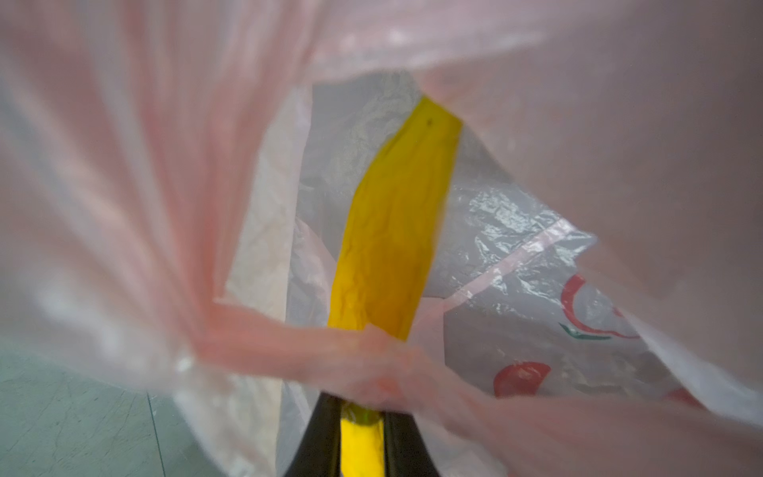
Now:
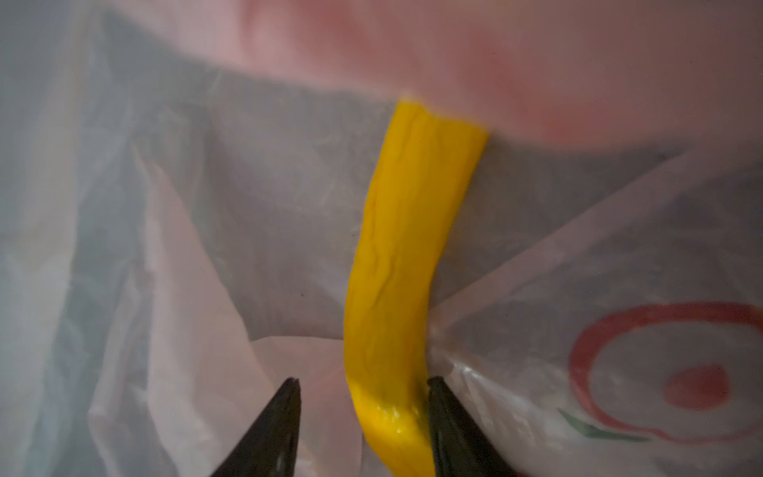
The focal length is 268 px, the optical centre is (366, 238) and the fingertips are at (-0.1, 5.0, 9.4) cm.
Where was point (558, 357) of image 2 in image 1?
[554, 296]
